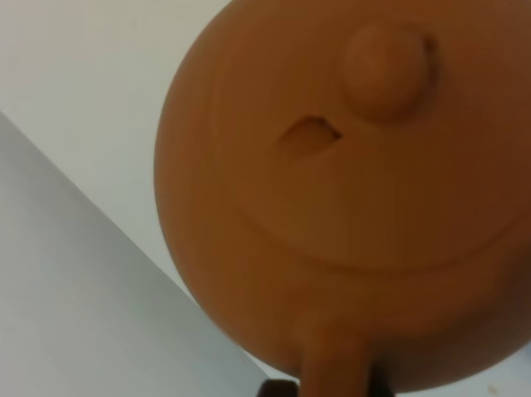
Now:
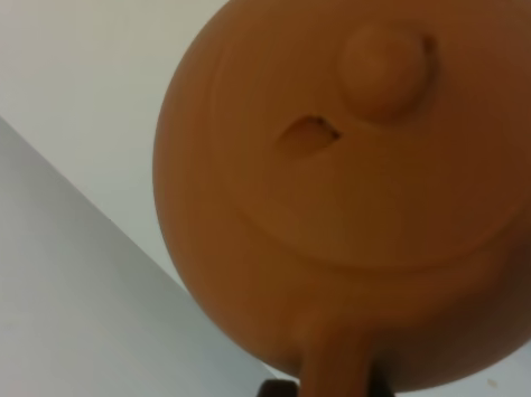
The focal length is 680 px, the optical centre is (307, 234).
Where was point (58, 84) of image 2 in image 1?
[63, 82]
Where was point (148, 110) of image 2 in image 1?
[151, 108]
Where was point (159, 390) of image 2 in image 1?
[155, 392]
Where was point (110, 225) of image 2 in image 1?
[111, 224]
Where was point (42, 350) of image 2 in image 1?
[39, 348]
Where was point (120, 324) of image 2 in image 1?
[118, 324]
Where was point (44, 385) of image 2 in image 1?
[40, 383]
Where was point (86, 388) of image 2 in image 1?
[82, 388]
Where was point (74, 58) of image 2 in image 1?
[79, 56]
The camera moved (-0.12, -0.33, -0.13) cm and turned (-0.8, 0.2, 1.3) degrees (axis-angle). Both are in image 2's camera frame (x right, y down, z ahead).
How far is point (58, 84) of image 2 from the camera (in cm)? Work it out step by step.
Match in image 1: (63, 82)
Lens distortion: small
Corrected for the turn = (63, 82) rotated by (0.8, -0.2, -1.3) degrees = (56, 77)
Disparity in y = 77 - 84 = -7 px, too small to triangulate
Depth by eye ≈ 38.7 cm
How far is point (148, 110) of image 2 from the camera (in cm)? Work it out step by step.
Match in image 1: (151, 108)
Lens distortion: small
Corrected for the turn = (151, 108) rotated by (0.8, -0.2, -1.3) degrees = (145, 102)
Disparity in y = 102 - 110 = -8 px, too small to triangulate
Depth by eye ≈ 33.7 cm
